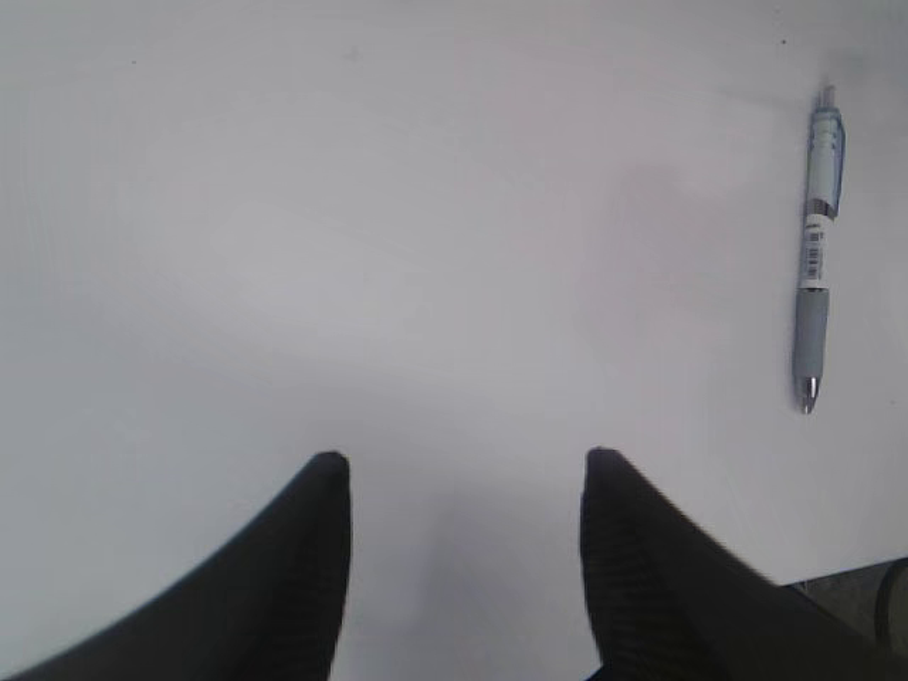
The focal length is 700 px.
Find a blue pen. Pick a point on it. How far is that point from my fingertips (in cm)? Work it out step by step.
Where the fingertips would meet: at (467, 501), depth ≈ 12.0 cm
Blue pen: at (815, 257), depth ≈ 31.0 cm
Forward = object depth - fingertip depth = 31.0 - 12.0 = 19.0 cm
Right of the fingertips ≈ 15.7 cm
Down from the fingertips ≈ -5.8 cm
Distance = sqrt(forward^2 + right^2 + down^2) = sqrt(19.0^2 + 15.7^2 + (-5.8)^2) = 25.3 cm
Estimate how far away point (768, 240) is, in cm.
31.6
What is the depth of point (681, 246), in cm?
31.2
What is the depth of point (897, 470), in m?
0.315
